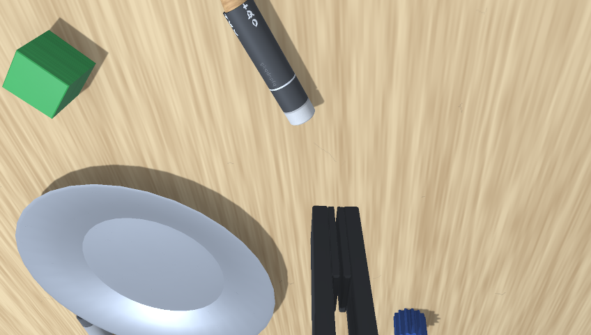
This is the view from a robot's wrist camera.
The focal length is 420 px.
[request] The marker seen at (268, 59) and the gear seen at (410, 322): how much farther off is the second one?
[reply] The gear seen at (410, 322) is farther by 0.129 m.
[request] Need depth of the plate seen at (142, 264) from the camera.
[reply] I'd estimate 0.349 m.
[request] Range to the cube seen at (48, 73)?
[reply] 0.214 m from the camera.
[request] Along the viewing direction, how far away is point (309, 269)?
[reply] Point (309, 269) sits about 0.329 m away.
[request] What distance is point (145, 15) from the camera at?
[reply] I'd estimate 0.218 m.
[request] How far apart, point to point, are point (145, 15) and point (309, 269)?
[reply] Roughly 0.214 m in a straight line.
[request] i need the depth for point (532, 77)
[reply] I'd say 0.210 m.
